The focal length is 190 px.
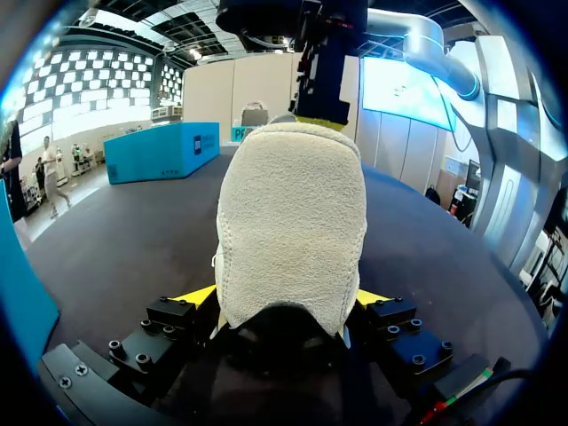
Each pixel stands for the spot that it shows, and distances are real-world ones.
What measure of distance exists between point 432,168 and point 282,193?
3.077 metres

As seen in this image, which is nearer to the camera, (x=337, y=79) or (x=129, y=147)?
(x=337, y=79)

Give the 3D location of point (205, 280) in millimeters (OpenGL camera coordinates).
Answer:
(-68, -56, -150)

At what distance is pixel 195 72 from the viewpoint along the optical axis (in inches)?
74.11

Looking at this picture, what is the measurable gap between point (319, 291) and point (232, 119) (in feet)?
8.672

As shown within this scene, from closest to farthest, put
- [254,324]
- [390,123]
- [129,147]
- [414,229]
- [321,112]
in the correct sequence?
[254,324] → [321,112] → [414,229] → [129,147] → [390,123]

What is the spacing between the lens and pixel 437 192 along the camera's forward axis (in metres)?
1.928

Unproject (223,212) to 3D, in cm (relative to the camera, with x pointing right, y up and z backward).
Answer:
(-2.2, 0.2, -6.7)

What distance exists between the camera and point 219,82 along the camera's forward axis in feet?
6.470

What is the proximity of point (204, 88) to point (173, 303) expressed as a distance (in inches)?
113.88

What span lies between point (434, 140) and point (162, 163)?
2.757 m

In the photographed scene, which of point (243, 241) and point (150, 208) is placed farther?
point (150, 208)

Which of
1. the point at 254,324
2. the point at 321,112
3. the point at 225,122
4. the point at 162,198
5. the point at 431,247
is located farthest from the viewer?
the point at 225,122

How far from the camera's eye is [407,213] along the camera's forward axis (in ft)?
0.996

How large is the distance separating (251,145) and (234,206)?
0.023m

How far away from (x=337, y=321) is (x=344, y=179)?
5.7 cm

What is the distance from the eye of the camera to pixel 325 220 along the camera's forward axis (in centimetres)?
6.5

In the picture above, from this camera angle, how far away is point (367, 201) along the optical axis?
343 millimetres

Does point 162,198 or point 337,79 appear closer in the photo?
point 337,79

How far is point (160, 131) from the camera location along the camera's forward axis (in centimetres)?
34.8

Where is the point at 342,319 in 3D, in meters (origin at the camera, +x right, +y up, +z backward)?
(0.025, -0.043, -0.068)

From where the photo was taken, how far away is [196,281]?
5.79 inches

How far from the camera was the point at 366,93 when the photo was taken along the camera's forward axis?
157.1 cm
